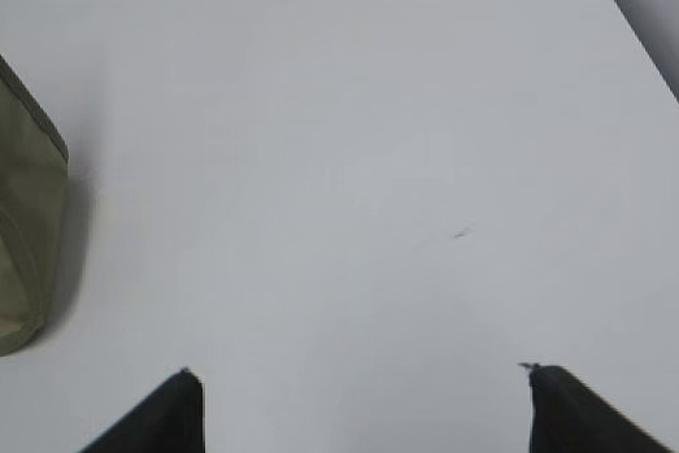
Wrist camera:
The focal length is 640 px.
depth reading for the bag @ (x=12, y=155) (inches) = 15.4
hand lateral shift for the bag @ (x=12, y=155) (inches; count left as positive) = +8.3
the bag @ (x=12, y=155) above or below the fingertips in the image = above
